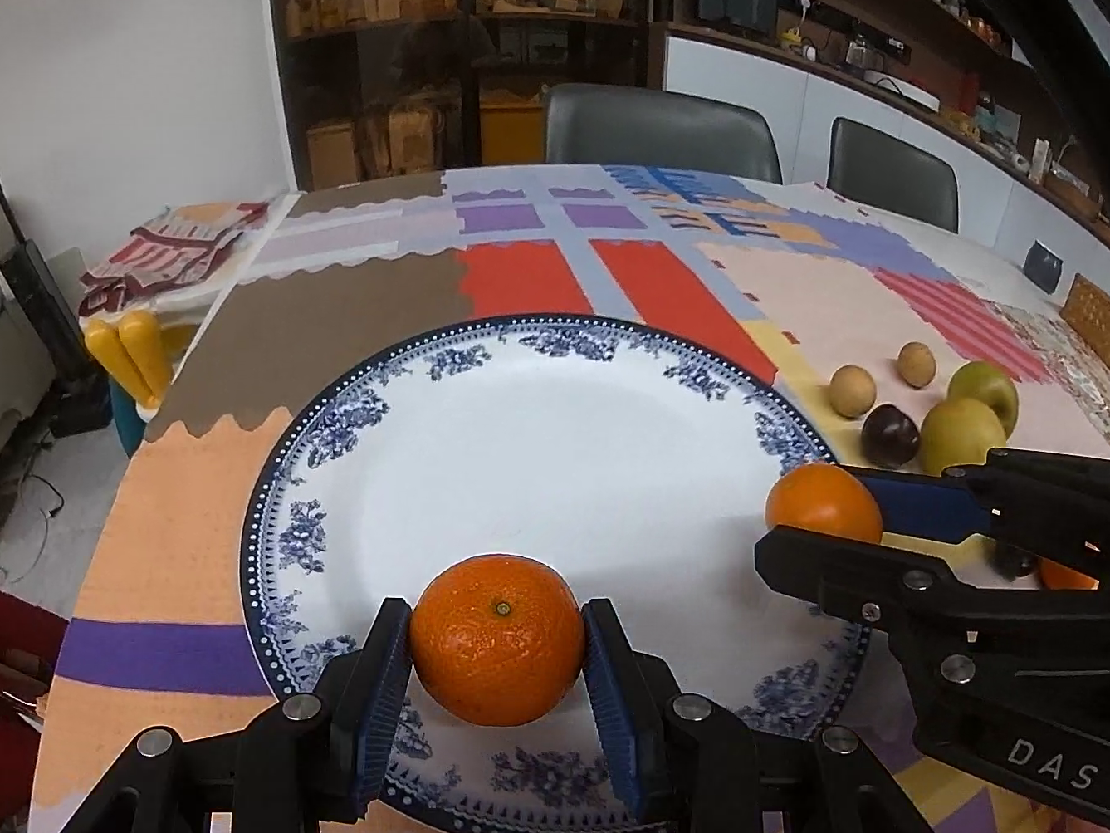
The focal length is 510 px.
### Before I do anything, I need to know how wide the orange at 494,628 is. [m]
0.037 m

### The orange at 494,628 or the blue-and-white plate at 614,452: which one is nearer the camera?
the orange

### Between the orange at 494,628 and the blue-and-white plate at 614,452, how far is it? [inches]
4.4 in

